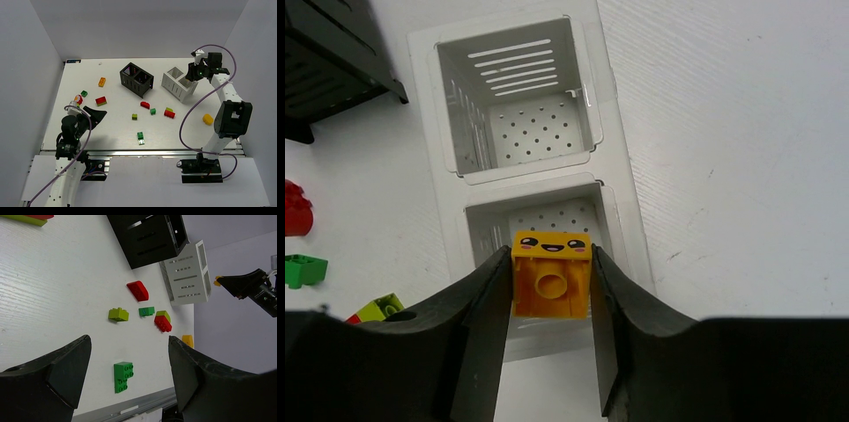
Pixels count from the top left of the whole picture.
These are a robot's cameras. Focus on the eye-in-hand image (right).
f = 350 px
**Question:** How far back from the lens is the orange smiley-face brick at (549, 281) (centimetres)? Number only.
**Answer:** 13.7

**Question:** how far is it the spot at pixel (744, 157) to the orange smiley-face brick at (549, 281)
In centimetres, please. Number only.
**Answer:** 24.8

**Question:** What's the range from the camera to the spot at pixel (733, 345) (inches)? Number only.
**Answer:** 1.3

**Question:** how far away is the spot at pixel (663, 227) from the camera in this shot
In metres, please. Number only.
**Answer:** 0.309

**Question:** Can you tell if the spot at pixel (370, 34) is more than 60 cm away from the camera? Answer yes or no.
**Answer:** No.

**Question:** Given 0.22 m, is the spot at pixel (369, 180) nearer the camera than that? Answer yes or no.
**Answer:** No.

